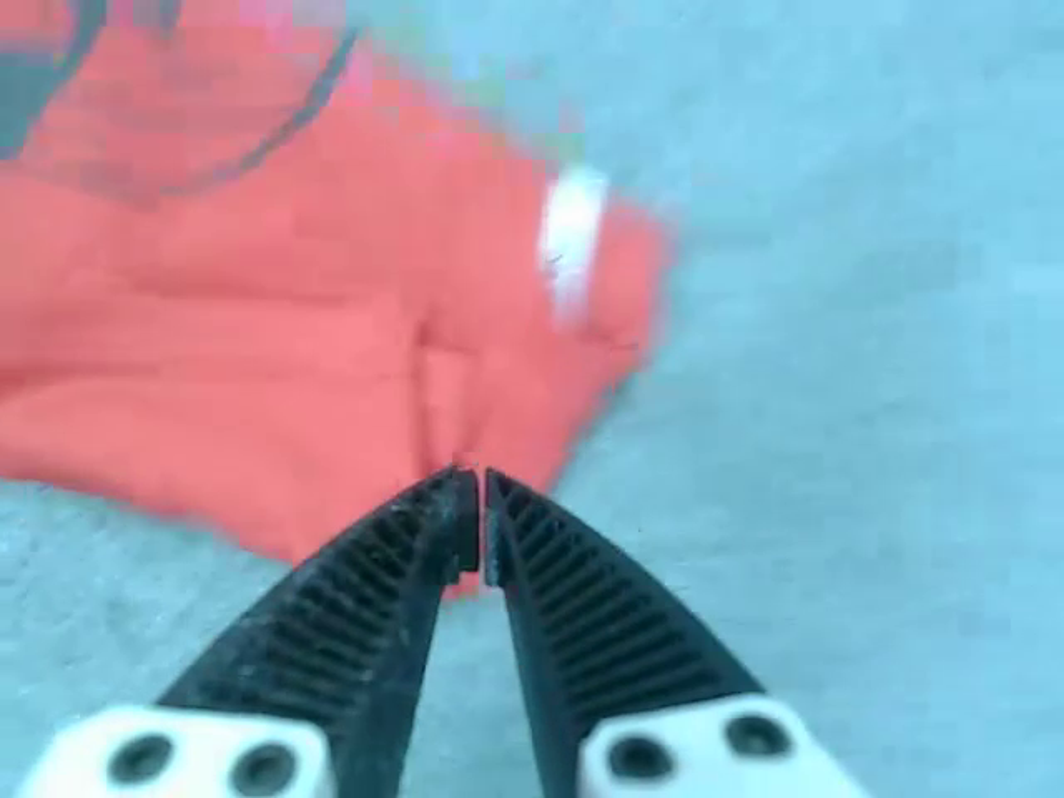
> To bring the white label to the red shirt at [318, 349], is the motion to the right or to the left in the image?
left
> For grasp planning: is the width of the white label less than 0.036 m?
yes
